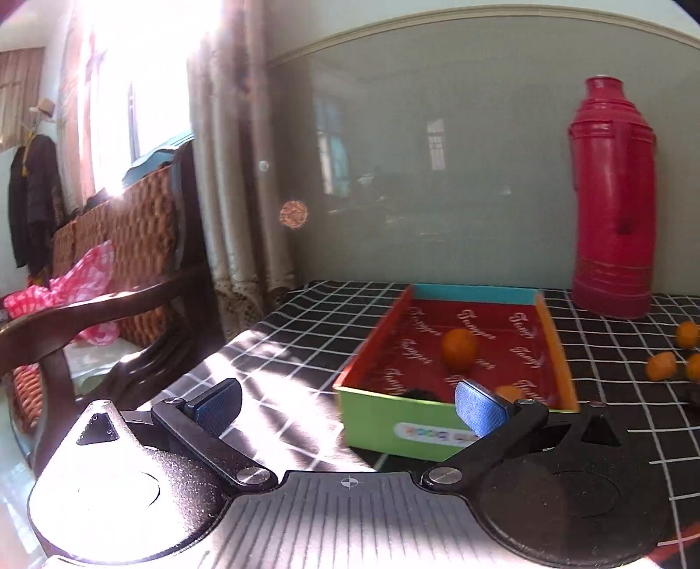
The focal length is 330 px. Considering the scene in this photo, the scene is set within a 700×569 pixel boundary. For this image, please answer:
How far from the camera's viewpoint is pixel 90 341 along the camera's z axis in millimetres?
717

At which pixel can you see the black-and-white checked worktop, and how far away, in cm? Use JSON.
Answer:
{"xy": [306, 333], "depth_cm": 44.8}

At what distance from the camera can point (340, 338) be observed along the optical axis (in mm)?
425

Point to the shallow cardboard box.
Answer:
(455, 420)

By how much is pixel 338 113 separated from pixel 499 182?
0.348 metres

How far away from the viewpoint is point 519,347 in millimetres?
340

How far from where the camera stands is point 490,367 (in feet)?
1.025

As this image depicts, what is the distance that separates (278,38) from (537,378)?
2.783 ft

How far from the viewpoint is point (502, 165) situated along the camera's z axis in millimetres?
495

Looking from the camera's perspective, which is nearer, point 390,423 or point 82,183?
point 390,423

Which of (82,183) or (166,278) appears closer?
(166,278)

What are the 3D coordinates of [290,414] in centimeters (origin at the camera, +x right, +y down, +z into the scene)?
(-5.4, 10.1, 28.3)

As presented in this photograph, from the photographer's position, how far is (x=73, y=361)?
59.0 centimetres

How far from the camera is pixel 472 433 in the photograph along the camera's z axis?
18.6cm

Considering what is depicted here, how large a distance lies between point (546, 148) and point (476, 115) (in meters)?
0.138

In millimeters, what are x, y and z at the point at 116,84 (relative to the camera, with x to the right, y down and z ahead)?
(-1168, -1092, 1035)

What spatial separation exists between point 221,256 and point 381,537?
0.657 metres

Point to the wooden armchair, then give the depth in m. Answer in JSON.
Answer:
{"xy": [110, 307], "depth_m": 0.485}

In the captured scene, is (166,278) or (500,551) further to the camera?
(166,278)

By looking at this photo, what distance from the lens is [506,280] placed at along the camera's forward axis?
0.555m
